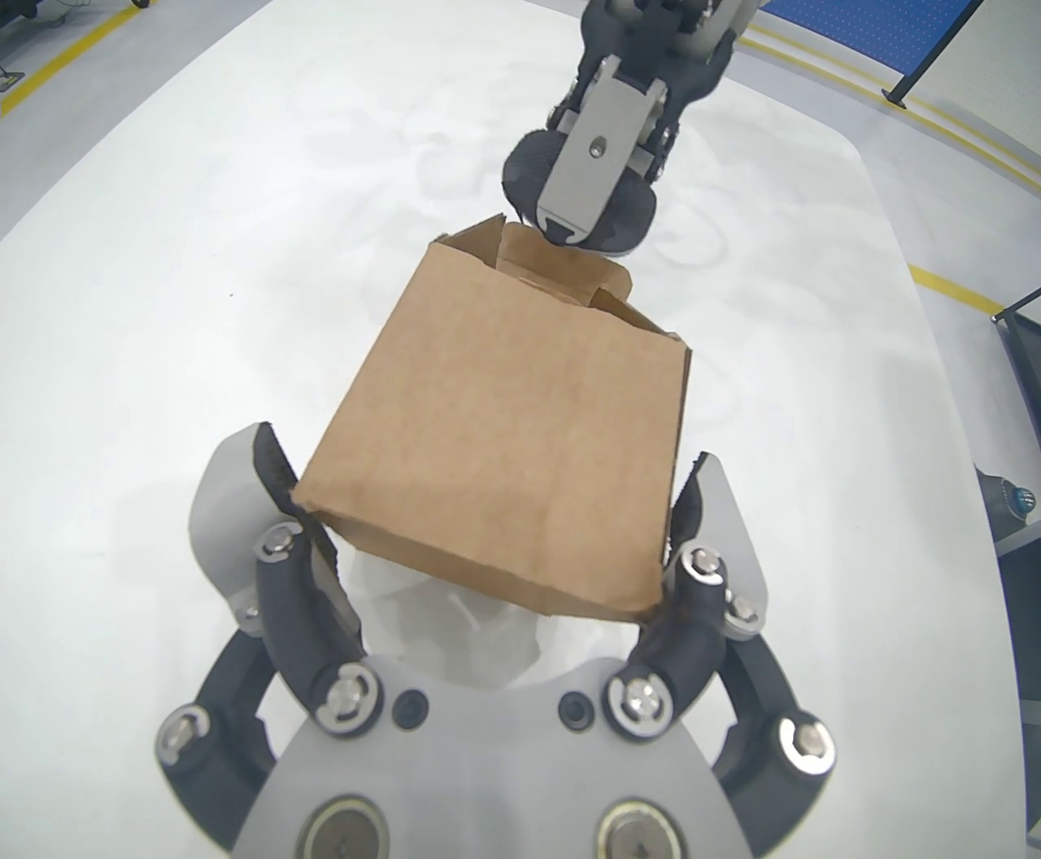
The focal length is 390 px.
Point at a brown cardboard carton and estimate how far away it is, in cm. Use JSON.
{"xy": [497, 448], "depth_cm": 8.8}
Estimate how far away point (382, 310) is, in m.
0.194
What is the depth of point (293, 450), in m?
0.158
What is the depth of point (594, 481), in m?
0.090
